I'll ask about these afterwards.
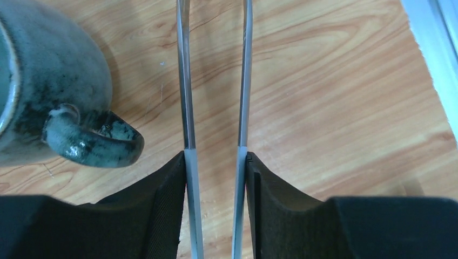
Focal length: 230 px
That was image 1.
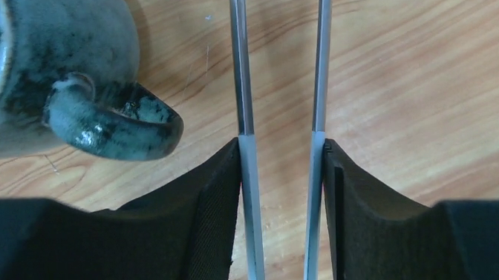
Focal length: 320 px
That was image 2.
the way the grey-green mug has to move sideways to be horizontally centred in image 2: right.
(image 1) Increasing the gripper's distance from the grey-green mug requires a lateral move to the right.
